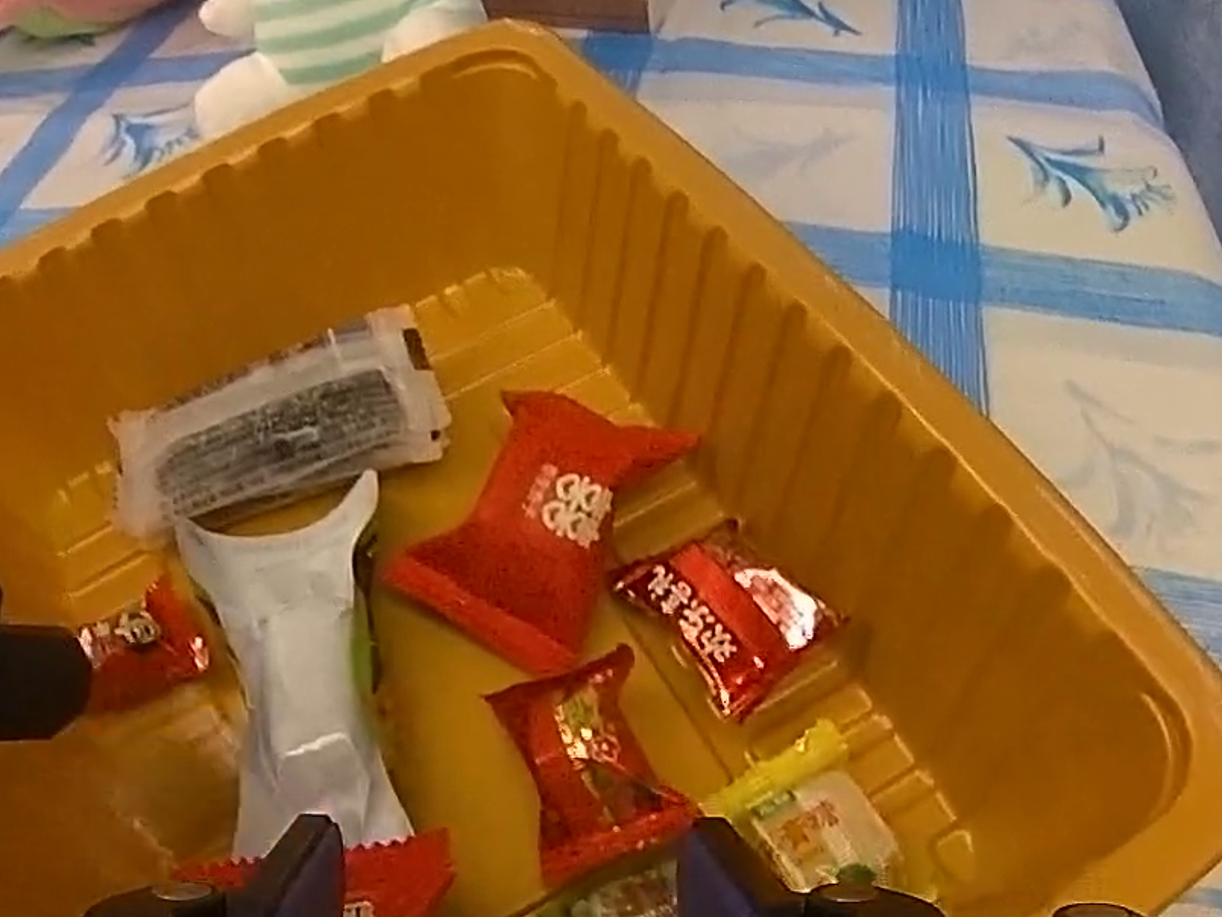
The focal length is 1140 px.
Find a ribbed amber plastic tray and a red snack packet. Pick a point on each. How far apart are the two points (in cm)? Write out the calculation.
Ribbed amber plastic tray: pixel (1048, 743), depth: about 19.0 cm
Red snack packet: pixel (516, 579), depth: about 24.9 cm
Gap across the image: about 10.1 cm
Depth gap = 24.9 - 19.0 = 5.9 cm
Straight-line distance = sqrt(gap across the image^2 + depth gap^2) = sqrt(10.1^2 + 5.9^2) = 11.7 cm
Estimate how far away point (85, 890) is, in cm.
21.4
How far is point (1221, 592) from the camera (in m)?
0.236
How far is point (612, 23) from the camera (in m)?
0.407
